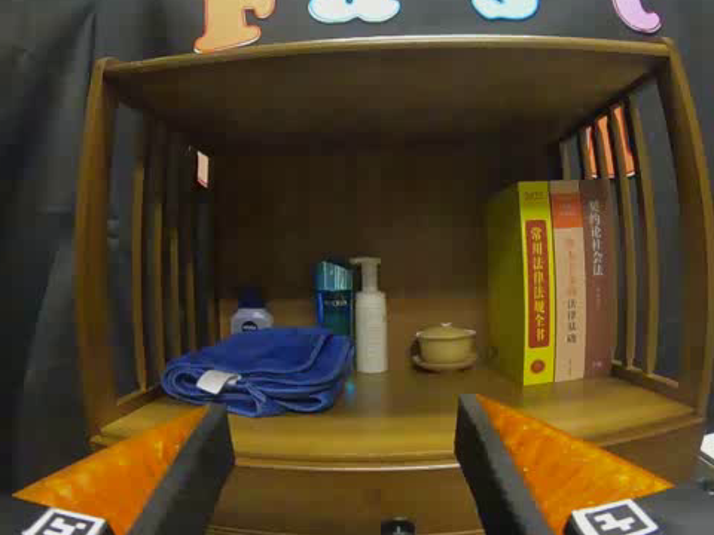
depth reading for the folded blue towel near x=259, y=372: 498 mm.
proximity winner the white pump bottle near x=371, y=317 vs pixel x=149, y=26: The white pump bottle near x=371, y=317.
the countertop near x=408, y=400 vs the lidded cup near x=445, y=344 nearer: The countertop.
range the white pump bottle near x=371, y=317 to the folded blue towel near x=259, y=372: 239 mm.
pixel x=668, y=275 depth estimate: 974 mm.
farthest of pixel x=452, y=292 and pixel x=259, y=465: Pixel x=452, y=292.
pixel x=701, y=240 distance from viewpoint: 369 mm.
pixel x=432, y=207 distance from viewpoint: 736 mm.
